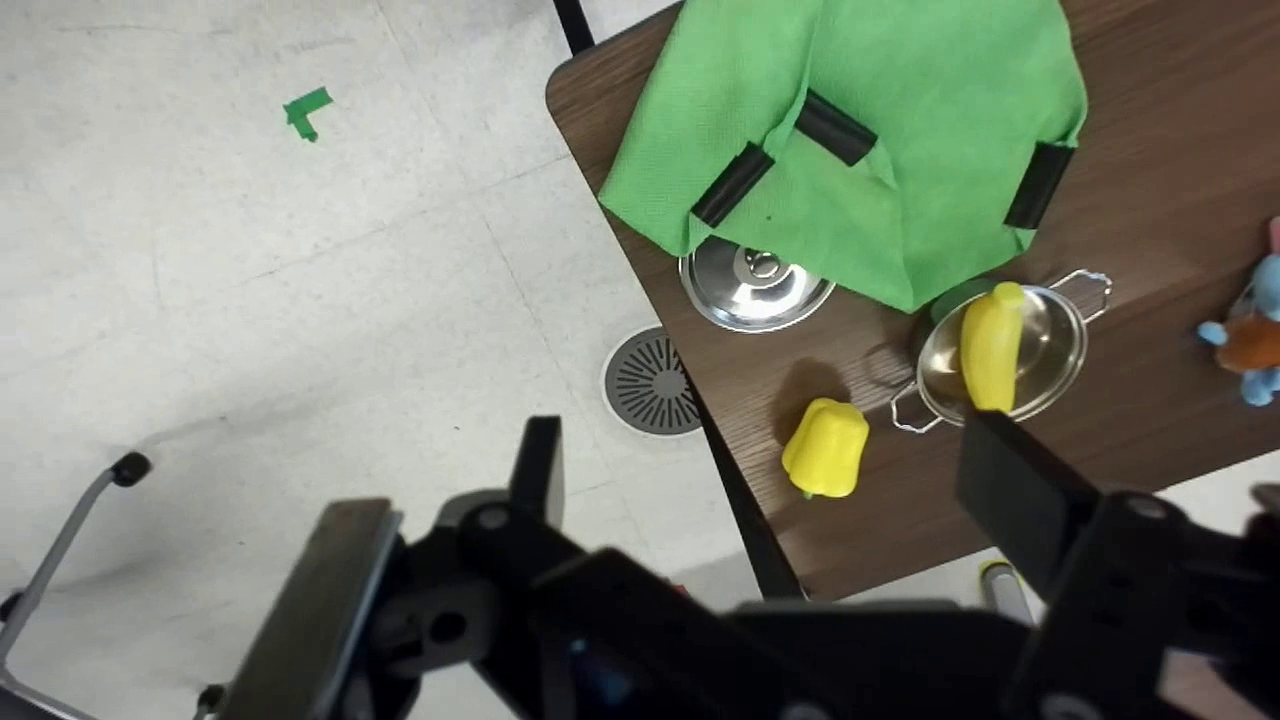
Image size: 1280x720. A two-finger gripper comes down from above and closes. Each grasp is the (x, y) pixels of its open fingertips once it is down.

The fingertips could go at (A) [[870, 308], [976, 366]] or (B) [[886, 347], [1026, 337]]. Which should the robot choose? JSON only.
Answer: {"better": "B", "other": "finger_hits_object"}

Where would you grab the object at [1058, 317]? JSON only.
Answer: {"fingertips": [[931, 296], [1024, 368]]}

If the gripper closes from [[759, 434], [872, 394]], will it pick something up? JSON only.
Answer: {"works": false, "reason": "slips"}

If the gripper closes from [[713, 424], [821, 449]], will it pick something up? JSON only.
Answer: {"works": false, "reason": "finger_hits_object"}

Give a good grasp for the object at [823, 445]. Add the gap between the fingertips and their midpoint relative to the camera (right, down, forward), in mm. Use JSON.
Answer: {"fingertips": [[767, 431], [876, 449]], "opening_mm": 78, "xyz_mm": [123, 53, 497]}

